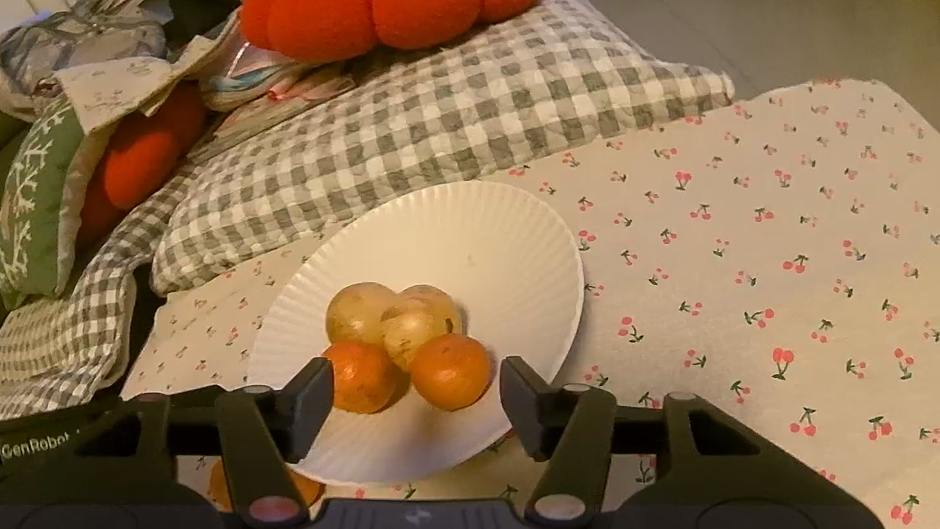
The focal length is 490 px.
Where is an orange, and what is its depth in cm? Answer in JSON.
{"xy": [450, 369], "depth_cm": 21.4}
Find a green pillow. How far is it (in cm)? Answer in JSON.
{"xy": [56, 160], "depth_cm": 49.3}
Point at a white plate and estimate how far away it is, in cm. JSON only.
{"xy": [490, 245], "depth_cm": 29.5}
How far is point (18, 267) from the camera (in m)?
0.488
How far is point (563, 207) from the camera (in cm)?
32.6
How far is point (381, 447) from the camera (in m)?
0.223
